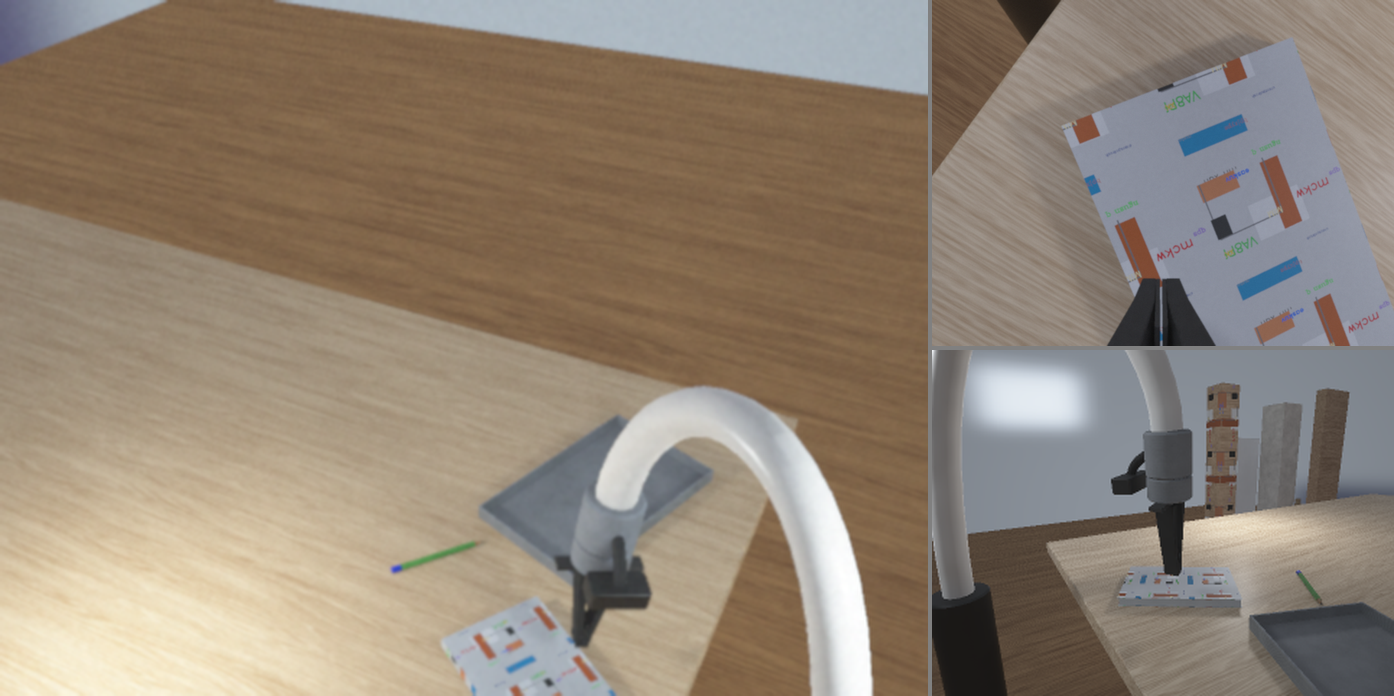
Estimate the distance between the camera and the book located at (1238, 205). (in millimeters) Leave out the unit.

178

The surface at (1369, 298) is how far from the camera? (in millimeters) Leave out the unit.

191

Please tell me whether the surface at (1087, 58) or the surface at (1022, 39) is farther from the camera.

surface at (1022, 39)

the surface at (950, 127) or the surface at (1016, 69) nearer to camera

surface at (1016, 69)

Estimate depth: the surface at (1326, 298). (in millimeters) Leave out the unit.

187

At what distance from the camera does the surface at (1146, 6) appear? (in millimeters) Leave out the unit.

184

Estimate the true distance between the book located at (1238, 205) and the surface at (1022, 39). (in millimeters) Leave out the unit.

984

